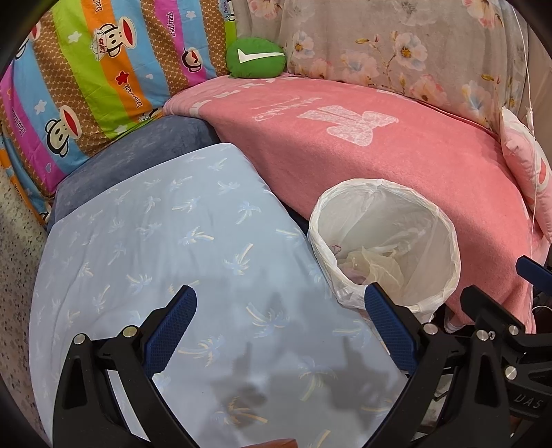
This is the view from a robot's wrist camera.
Which of these is closer to the viewer: point 313,135 or point 366,352? Tell me briefly. -> Point 366,352 is the nearer one.
Verify: point 252,162 has smaller depth from the camera than point 124,286. Return a boolean. -> False
What's the range from the camera to point 295,339? Tell me briefly. -> 209mm or so.
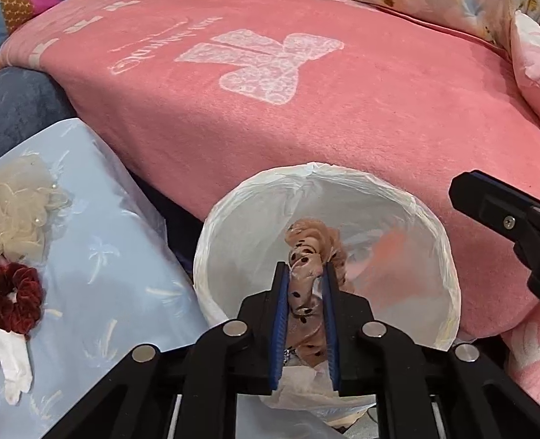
Which of these is closer to the viewer: point 358,126 or point 96,231? Tell me briefly. -> Point 96,231 is the nearer one.
Verify: point 177,58 has smaller depth from the camera than point 181,363. Return a boolean. -> False
What's the range from the camera to point 516,268? Tell me briefly. -> 288mm or so.
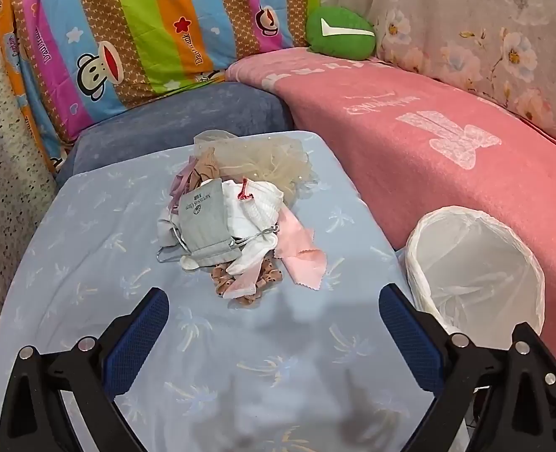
Which of these is closer to the viewer: point 221,45 or point 274,433? Tell me briefly. -> Point 274,433 is the nearer one.
Verify: point 294,143 has smaller depth from the camera than point 298,404. Return a boolean. -> False
What's the range from the camera to point 263,286? Tell me briefly. -> 293mm or so.
